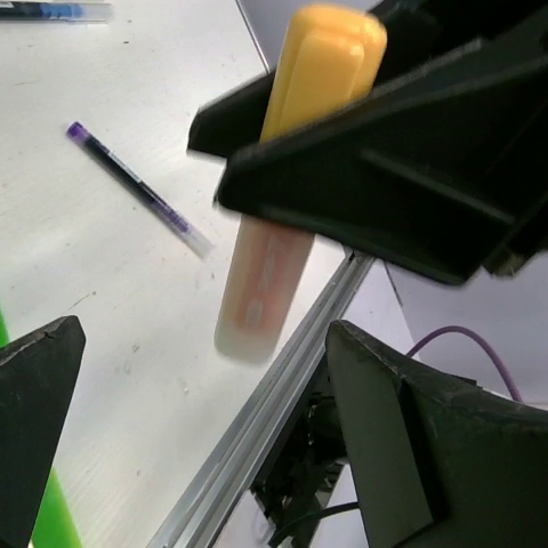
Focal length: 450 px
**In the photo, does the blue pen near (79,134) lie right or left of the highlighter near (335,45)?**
left

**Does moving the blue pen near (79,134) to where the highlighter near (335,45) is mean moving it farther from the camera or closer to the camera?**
closer

